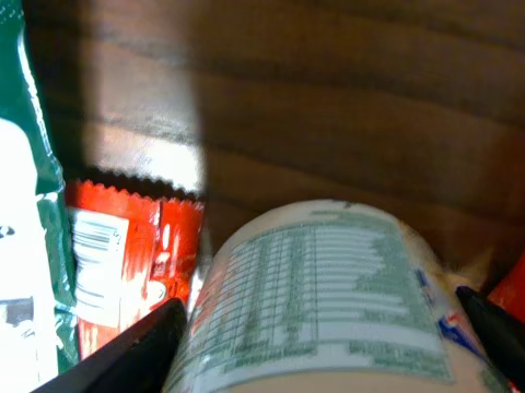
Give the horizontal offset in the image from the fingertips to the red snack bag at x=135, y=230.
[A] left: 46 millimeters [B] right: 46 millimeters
A
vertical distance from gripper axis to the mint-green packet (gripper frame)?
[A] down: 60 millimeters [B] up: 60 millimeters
B
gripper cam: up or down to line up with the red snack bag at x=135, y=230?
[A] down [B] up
B
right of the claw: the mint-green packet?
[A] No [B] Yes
A
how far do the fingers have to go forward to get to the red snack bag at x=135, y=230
8 millimeters
